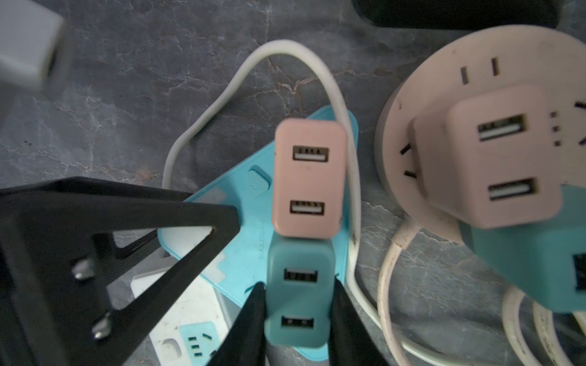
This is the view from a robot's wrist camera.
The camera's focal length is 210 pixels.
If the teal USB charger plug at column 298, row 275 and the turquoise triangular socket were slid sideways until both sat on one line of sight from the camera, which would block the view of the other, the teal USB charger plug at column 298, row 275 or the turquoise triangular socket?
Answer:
the teal USB charger plug
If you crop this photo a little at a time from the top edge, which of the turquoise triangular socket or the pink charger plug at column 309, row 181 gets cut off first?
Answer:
the pink charger plug
